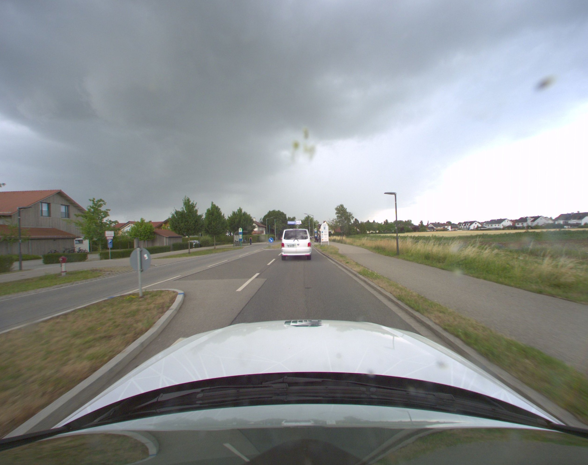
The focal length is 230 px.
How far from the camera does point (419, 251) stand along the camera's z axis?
43.9 feet

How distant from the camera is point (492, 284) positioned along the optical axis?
21.1 ft

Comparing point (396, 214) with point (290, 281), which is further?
point (396, 214)

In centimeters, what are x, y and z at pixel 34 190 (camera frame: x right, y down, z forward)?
(-4043, -640, 3667)

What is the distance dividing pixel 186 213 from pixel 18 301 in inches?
785

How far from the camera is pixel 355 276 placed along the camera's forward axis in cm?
820

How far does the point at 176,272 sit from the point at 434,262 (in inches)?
483

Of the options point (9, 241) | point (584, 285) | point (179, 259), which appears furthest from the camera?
point (9, 241)

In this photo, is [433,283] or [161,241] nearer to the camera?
[433,283]

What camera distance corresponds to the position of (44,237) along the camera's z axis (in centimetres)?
3099

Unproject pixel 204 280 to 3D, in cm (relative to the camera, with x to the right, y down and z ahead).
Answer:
(-314, 166, 809)

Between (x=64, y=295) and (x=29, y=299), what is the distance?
0.75m

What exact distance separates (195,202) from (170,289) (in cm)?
2190

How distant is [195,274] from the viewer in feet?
30.8

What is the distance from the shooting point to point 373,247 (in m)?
21.6

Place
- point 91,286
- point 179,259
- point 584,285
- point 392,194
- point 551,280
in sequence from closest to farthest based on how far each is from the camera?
point 584,285
point 551,280
point 91,286
point 392,194
point 179,259

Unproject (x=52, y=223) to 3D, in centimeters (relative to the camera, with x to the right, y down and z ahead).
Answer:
(-3716, -130, 3609)

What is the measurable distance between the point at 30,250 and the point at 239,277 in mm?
38002

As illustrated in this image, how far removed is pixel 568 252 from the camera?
13.1 meters

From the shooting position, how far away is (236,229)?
140ft

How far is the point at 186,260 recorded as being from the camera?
1713cm

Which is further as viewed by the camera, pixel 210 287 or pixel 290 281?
pixel 290 281

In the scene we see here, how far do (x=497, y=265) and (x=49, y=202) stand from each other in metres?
52.8
